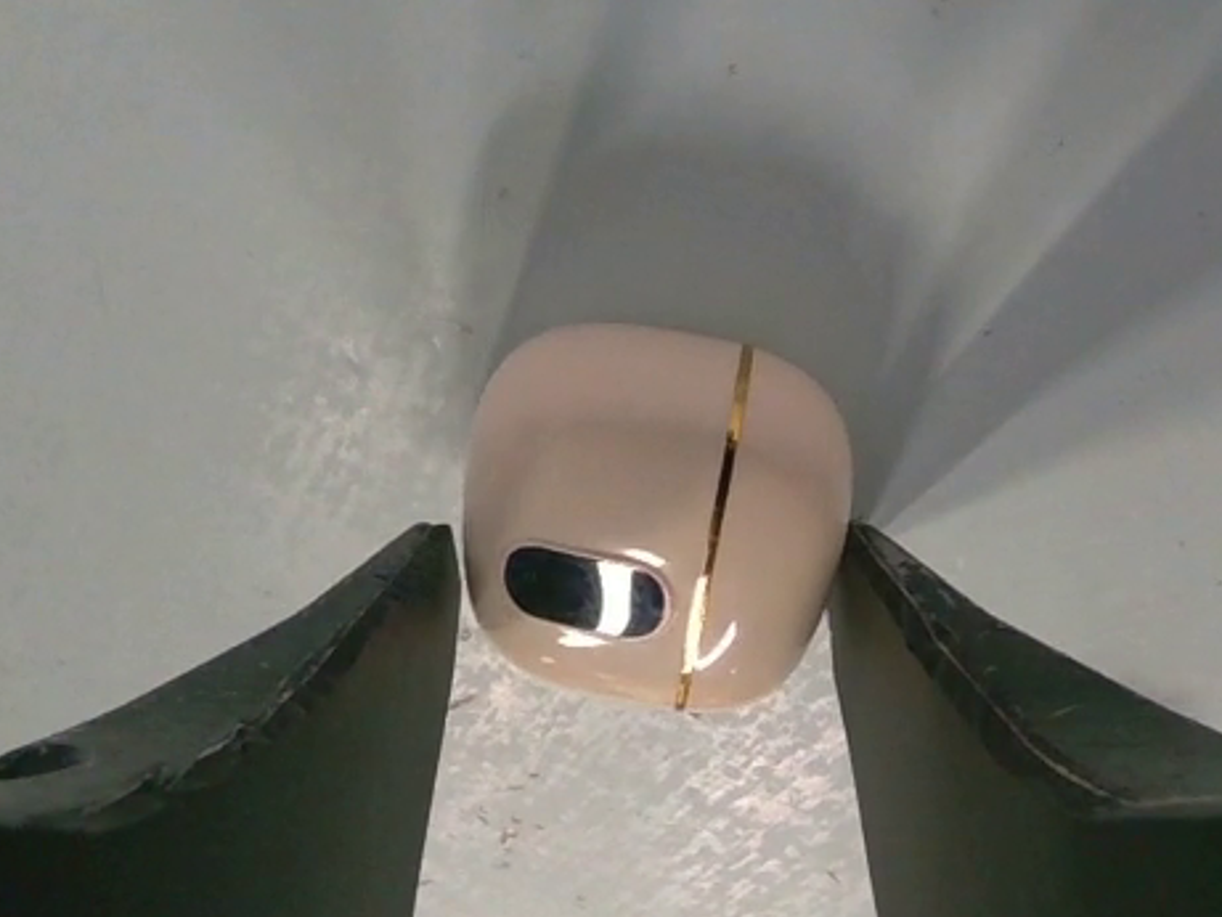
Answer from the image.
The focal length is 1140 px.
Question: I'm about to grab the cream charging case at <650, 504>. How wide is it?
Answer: Close to 1.7 in.

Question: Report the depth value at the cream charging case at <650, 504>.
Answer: I'd say 4.9 in.

